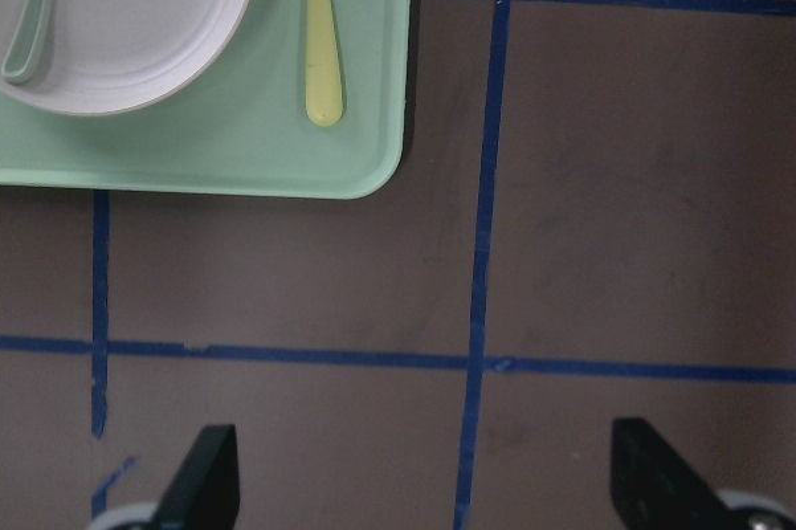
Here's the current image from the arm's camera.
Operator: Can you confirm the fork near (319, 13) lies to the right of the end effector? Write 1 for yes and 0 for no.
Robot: 0
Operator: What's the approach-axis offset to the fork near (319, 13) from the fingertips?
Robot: 0.225 meters from the fingertips.
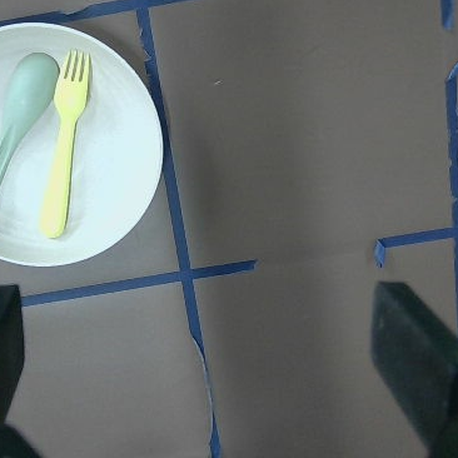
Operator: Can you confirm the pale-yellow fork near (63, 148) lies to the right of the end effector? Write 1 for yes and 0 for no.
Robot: 0
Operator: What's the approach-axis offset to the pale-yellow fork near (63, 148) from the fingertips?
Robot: 0.321 meters from the fingertips.
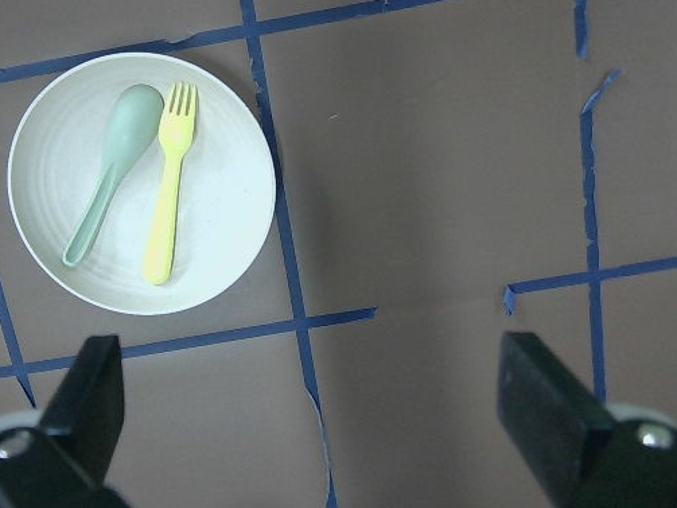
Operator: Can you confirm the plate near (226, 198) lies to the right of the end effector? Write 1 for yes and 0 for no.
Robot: 0
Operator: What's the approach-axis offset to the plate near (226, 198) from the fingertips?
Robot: 0.331 meters from the fingertips.
